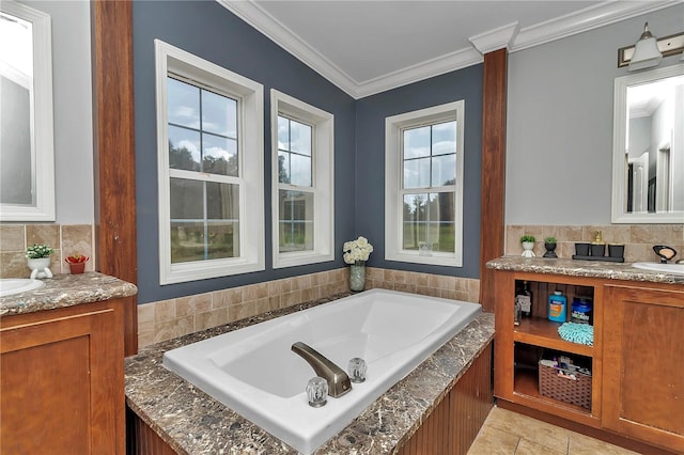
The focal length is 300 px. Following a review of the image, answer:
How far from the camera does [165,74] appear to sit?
1.62 meters

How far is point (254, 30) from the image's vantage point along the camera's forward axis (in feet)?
6.84

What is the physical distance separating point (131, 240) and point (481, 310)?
7.75 feet

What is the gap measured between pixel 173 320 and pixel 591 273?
233 centimetres

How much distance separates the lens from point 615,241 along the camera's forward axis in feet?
6.40

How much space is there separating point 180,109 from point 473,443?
104 inches

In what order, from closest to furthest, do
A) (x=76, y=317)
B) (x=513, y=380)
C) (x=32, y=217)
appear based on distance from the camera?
(x=76, y=317)
(x=32, y=217)
(x=513, y=380)

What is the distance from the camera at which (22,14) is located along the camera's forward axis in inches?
49.2

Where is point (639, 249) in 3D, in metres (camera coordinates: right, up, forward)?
(1.87, -0.14, 1.88)

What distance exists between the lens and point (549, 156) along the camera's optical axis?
7.15ft

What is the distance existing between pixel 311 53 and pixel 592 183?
2.30 meters

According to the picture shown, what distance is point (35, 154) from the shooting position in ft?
4.17

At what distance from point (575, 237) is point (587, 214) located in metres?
0.17

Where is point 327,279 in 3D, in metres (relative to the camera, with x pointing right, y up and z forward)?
(-0.13, -0.47, 2.74)

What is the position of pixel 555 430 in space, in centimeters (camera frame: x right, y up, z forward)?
(128, -122, 180)

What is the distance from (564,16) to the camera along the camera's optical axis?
2.03 meters

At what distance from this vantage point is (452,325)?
1.82 meters

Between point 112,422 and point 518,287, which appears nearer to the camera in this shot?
point 112,422

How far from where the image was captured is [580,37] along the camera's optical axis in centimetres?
206

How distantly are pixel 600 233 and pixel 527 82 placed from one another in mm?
1209

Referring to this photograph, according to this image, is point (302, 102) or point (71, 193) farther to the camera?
point (302, 102)

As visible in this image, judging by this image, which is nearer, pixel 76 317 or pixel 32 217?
pixel 76 317

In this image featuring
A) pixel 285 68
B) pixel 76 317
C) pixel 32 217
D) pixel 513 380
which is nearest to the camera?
pixel 76 317
